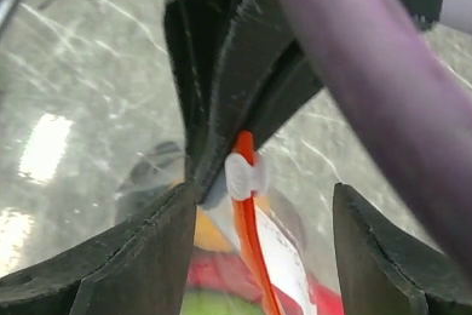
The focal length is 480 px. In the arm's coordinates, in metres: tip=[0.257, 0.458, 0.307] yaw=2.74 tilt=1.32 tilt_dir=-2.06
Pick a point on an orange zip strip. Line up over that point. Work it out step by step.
Orange zip strip: at (243, 210)
Going straight down, the gripper lands at: (244, 212)
Error right in the image ~ 0.001 m
Error up in the image ~ 0.001 m
Image right, in the arm's axes = (cos(yaw), sin(yaw)) = (cos(2.74), sin(2.74)) = (-0.920, 0.391)
Image up, in the arm's axes = (-sin(yaw), cos(yaw)) = (-0.391, -0.920)
Move = error right * image right + error up * image up = 0.001 * (-0.920, 0.391) + 0.001 * (-0.391, -0.920) = (-0.001, -0.001) m
New position = tip + move = (0.257, 0.458) + (-0.001, -0.001) = (0.256, 0.457) m
Length of the move = sqrt((-0.001)**2 + (-0.001)**2) = 0.001 m
Lined up to begin with (within 0.02 m)? 0.001 < 0.02, so yes
